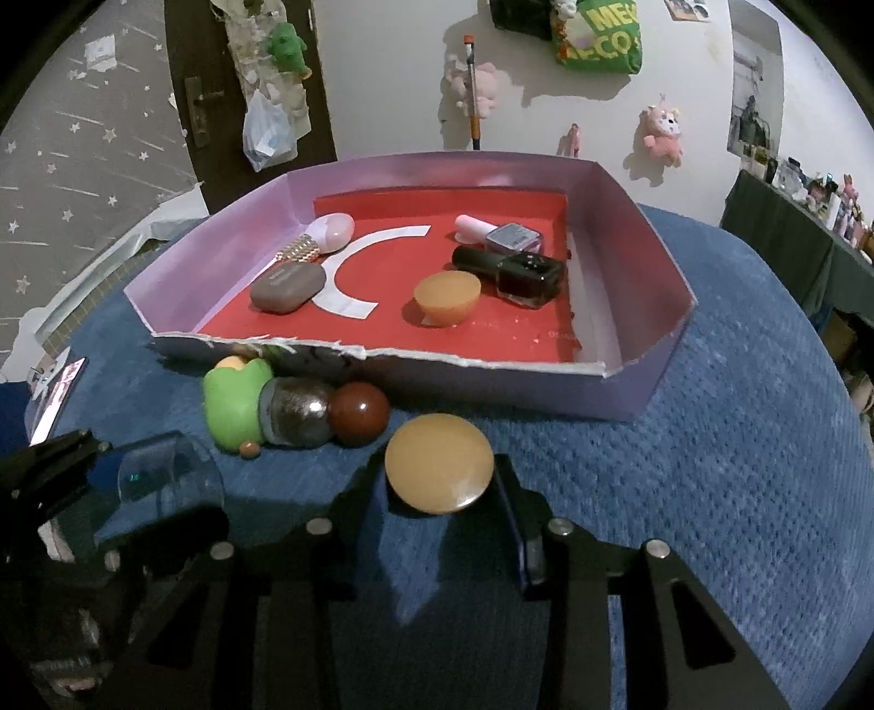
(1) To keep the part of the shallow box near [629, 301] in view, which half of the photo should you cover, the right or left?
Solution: left
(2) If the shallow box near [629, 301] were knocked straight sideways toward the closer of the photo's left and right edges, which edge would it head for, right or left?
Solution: right
